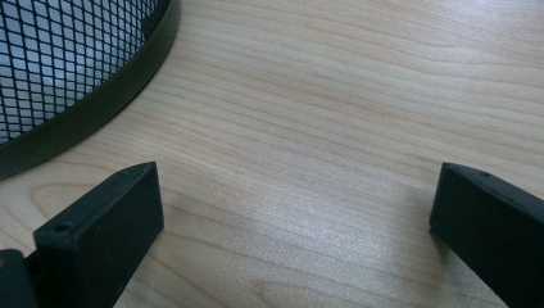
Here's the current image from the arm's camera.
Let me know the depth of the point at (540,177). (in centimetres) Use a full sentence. In camera coordinates, the point at (540,177) has a depth of 14.1 centimetres.
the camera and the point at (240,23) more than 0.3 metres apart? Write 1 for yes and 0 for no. 0
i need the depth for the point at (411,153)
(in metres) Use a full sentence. The point at (411,153) sits 0.147 metres from the camera.
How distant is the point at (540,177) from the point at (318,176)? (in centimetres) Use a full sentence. The segment joining the point at (318,176) and the point at (540,177) has a length of 11.3 centimetres.
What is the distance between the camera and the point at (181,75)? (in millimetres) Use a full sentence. Measured from the camera, the point at (181,75) is 172 millimetres away.
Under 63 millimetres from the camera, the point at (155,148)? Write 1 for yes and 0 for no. 0
